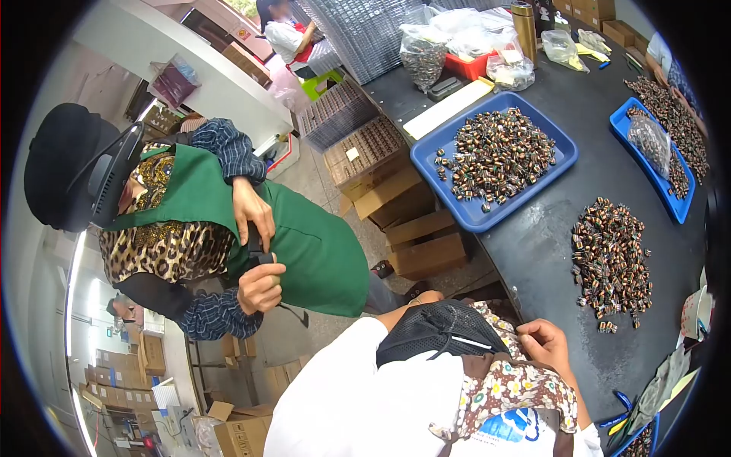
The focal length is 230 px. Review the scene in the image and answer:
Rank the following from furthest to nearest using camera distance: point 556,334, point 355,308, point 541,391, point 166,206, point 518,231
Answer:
1. point 355,308
2. point 518,231
3. point 166,206
4. point 556,334
5. point 541,391

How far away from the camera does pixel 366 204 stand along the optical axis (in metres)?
0.965

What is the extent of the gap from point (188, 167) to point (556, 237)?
688mm

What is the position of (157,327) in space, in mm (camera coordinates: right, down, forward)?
(-1644, 702, 1204)

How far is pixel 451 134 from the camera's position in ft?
1.571

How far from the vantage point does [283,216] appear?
0.453 meters

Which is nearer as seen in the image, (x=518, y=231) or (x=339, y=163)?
(x=518, y=231)

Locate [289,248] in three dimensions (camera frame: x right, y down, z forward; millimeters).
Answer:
(-155, 18, 469)

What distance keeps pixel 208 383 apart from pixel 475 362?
2541mm

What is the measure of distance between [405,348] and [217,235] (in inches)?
14.01

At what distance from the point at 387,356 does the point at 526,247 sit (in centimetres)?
31.1

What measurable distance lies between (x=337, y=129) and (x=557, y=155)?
2.825 feet

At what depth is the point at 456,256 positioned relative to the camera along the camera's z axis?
0.858m

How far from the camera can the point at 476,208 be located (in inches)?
16.58

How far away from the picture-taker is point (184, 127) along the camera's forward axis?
1574 millimetres

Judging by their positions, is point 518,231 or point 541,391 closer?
point 541,391

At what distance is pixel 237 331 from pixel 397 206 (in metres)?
0.894

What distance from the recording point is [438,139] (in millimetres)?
485

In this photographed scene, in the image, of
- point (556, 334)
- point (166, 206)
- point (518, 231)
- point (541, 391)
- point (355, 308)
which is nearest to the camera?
point (541, 391)

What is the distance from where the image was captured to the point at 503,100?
1.376ft

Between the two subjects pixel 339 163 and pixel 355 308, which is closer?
pixel 355 308

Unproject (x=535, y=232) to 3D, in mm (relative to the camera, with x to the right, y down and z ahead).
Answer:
(320, -13, 353)

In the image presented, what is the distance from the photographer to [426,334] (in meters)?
0.316
